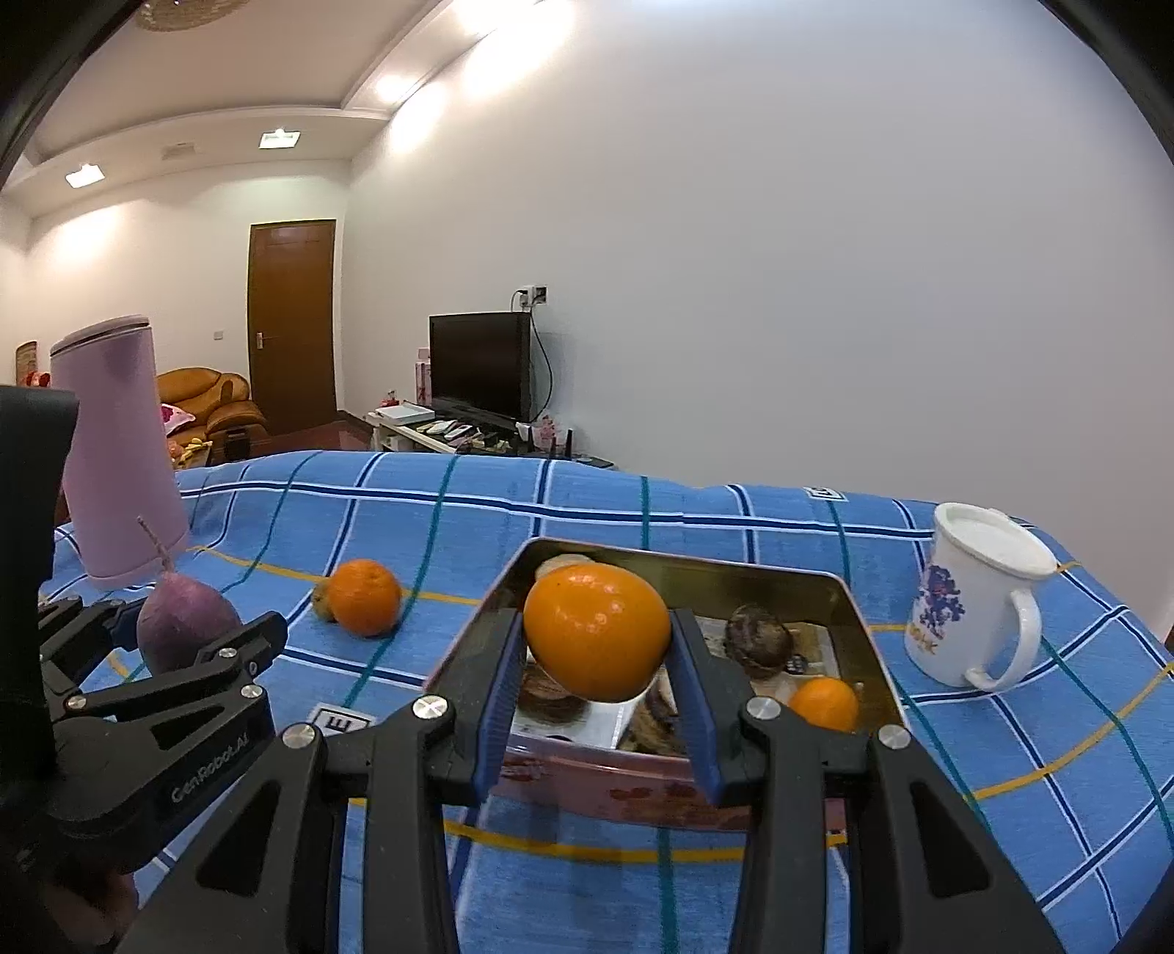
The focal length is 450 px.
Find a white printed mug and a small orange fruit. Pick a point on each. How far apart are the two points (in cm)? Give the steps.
White printed mug: at (960, 614), depth: about 20.0 cm
Small orange fruit: at (596, 624), depth: about 10.3 cm
Offset across the image: about 22.5 cm
Depth offset = 20.0 - 10.3 = 9.7 cm
Straight-line distance = sqrt(offset across the image^2 + depth offset^2) = sqrt(22.5^2 + 9.7^2) = 24.5 cm
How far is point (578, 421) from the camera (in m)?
1.764
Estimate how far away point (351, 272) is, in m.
3.272
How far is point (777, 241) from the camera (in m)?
1.046
